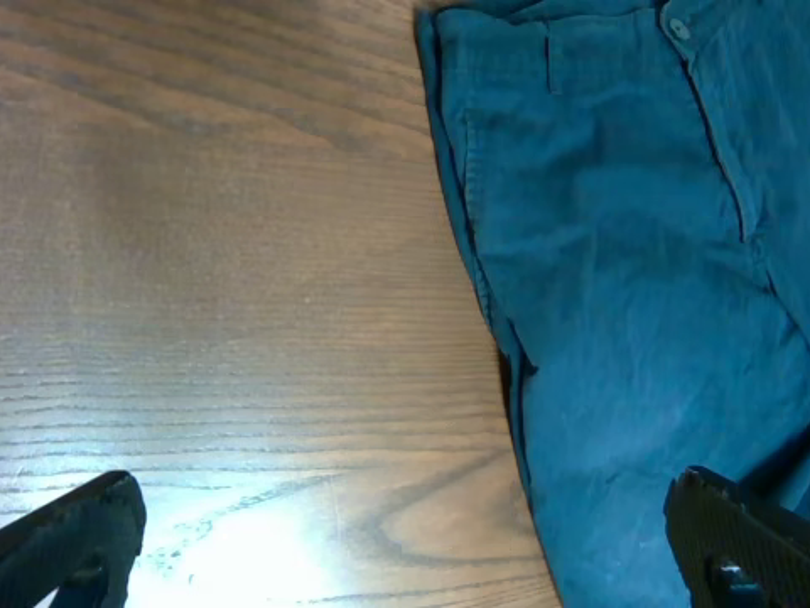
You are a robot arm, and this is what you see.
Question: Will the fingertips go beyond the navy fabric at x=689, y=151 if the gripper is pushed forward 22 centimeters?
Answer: no

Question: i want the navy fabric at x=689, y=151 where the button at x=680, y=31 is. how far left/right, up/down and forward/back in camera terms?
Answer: left 1 centimeter / up 8 centimeters / back 1 centimeter

